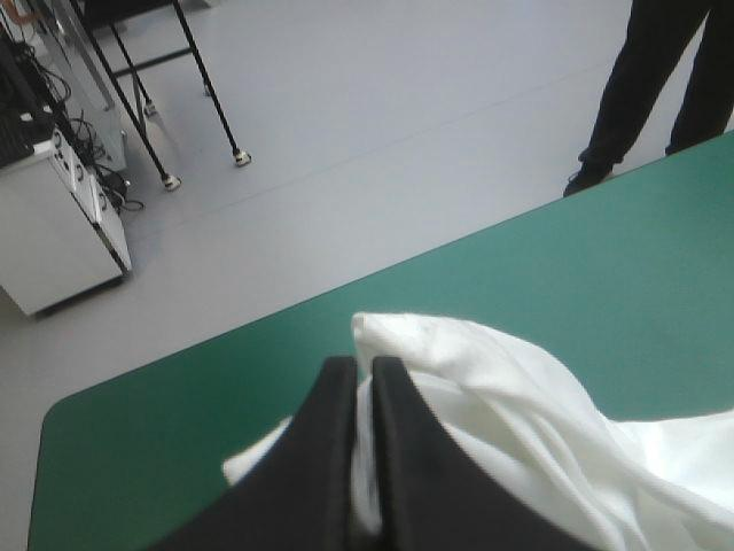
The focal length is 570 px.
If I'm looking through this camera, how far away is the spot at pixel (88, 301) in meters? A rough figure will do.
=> 2.3 metres from the camera.
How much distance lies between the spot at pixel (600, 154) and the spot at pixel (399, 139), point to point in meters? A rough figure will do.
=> The distance is about 0.9 metres.
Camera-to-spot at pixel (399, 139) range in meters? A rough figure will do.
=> Around 2.7 metres.
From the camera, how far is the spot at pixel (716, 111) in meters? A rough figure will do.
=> Maybe 1.8 metres.
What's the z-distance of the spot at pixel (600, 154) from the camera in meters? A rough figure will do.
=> Estimated at 2.0 metres.
